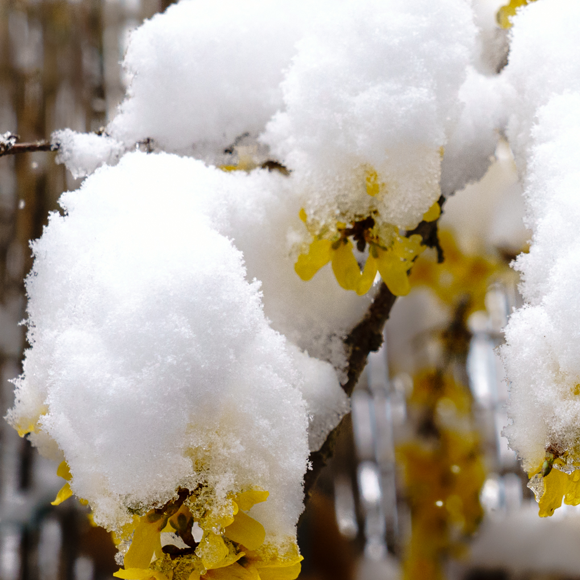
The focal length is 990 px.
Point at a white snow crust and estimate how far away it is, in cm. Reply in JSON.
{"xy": [166, 344], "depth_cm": 21.7}
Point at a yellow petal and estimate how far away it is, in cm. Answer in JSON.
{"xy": [155, 576], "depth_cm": 22.8}
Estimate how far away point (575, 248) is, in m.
0.228
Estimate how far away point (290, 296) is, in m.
0.302
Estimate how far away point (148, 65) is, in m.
0.306
